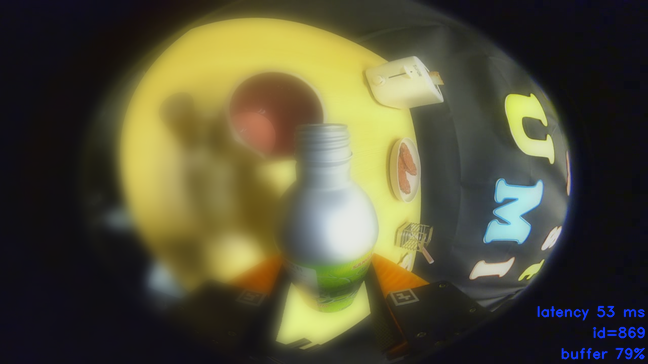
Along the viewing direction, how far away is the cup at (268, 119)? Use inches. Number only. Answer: 8.1
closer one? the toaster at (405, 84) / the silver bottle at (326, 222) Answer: silver bottle
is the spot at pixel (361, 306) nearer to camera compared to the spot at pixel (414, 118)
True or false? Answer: true
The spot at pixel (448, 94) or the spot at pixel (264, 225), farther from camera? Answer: spot at pixel (448, 94)
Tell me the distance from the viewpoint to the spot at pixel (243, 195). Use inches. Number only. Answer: 7.8
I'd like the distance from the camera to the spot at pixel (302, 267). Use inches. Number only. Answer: 3.2
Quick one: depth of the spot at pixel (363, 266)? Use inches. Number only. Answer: 3.6
